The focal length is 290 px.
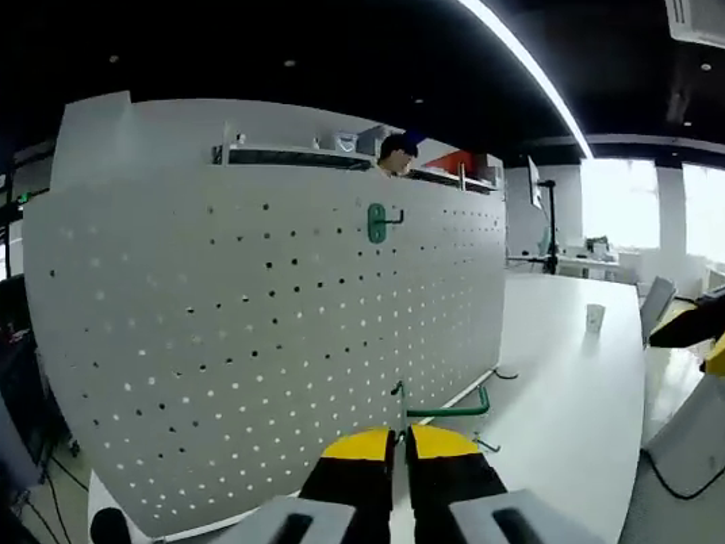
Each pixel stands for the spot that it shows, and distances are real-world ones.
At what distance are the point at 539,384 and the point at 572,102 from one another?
13.786ft

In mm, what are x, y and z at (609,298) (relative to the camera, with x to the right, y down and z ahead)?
(1201, 104, 1015)

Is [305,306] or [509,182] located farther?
[509,182]

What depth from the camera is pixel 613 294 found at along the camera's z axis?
1.095 meters

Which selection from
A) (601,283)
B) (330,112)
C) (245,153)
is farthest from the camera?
(330,112)

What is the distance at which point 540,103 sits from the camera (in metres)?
2.949

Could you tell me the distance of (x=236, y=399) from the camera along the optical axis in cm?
23.1

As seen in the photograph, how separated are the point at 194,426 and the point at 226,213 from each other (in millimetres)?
194

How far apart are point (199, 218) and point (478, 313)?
0.454m

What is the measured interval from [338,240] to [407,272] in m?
0.109

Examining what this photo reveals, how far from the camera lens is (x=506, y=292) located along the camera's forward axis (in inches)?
51.02

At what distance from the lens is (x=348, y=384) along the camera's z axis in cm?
31.2

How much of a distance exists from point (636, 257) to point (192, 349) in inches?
147.02

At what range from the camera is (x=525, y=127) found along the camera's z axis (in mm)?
3806

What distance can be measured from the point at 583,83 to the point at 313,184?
3.899 metres

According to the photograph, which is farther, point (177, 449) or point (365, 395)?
point (365, 395)

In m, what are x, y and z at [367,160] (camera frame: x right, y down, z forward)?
(0.027, -1.128, 2.750)

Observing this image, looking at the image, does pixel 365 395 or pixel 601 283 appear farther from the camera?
pixel 601 283

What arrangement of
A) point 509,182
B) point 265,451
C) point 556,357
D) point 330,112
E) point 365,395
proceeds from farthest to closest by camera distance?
point 509,182, point 330,112, point 556,357, point 365,395, point 265,451

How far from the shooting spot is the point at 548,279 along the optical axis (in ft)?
5.194

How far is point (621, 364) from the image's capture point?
1.486 feet

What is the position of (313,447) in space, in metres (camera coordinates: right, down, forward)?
(-0.063, 0.200, 0.285)

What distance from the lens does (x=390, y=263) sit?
33.7cm
